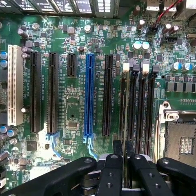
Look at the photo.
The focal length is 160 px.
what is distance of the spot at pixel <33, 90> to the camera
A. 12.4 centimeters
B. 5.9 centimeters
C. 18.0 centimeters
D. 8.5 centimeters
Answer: C
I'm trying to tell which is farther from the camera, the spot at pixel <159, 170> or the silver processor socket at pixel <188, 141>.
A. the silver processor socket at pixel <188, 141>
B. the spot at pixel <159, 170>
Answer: A
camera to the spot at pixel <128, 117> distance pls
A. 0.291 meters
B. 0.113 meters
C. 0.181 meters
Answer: C
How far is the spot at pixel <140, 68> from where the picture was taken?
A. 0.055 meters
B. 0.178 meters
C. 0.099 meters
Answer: B
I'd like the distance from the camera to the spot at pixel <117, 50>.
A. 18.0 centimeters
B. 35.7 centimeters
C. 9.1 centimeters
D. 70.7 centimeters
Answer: A
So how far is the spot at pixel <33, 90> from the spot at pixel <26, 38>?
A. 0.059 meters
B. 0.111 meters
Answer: A
